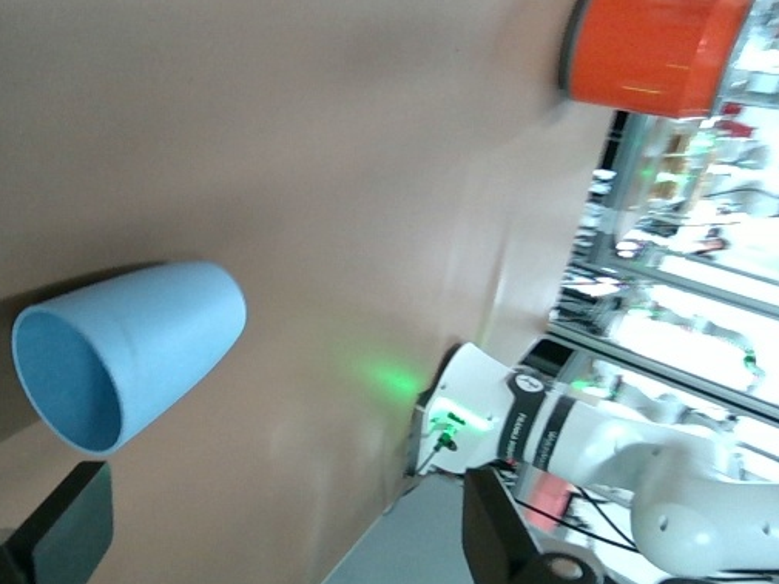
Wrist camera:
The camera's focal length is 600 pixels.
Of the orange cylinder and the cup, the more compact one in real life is the cup.
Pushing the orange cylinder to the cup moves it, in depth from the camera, closer
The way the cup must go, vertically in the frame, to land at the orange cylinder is up.
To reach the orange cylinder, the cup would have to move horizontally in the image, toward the right.
